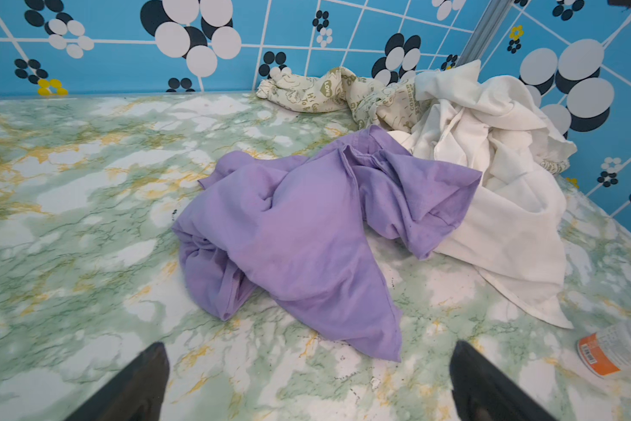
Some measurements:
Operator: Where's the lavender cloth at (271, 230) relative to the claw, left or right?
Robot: To line up with the lavender cloth at (271, 230), the gripper must shift left.
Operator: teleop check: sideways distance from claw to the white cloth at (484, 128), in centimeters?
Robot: The horizontal offset in the image from the tool tip to the white cloth at (484, 128) is 25.9 cm right.
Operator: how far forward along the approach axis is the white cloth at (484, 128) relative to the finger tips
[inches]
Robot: Moving straight along its axis, the tool tip reaches the level of the white cloth at (484, 128) after 13.4 in.
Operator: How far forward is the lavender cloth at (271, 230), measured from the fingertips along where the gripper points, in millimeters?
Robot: Looking down the gripper's axis, the fingertips are behind the lavender cloth at (271, 230) by 167 mm.
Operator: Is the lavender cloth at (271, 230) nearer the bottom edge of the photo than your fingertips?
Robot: No.
